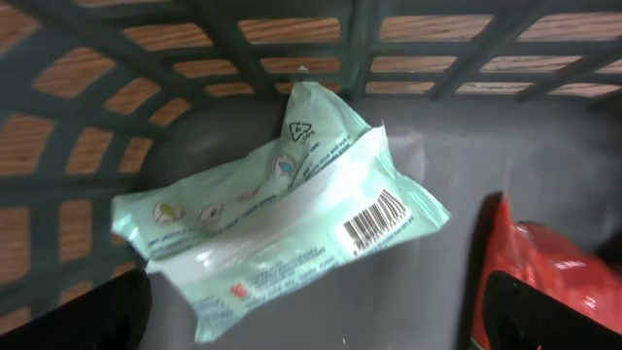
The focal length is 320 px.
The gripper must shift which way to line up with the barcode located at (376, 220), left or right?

Going by the photo, right.

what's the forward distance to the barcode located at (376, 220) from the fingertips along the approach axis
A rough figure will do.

3cm ahead.

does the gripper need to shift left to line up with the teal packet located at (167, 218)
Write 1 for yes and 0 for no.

1

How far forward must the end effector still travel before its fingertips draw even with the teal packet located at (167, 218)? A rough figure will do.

Roughly 4cm.

